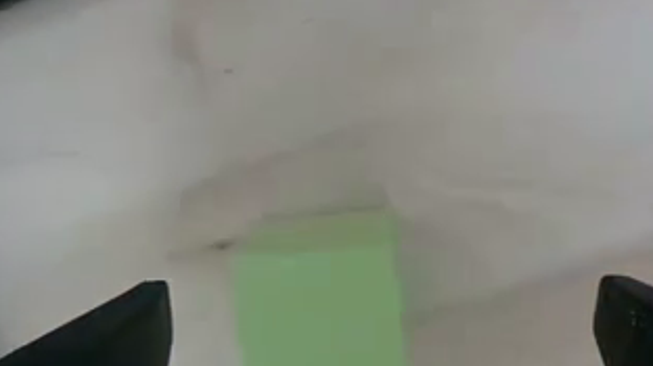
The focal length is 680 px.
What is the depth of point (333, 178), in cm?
14.6
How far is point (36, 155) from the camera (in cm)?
15.0
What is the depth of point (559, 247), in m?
0.146
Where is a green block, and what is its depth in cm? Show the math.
Location: (319, 308)
Endpoints: (235, 314), (402, 296)
Size in pixels = sqrt((402 - 235)^2 + (314 - 296)^2) = 168 px
True size: about 3.0 cm
Depth = focal length * true size / size in pixels = 680 * 3.0 / 168 = 12.1 cm
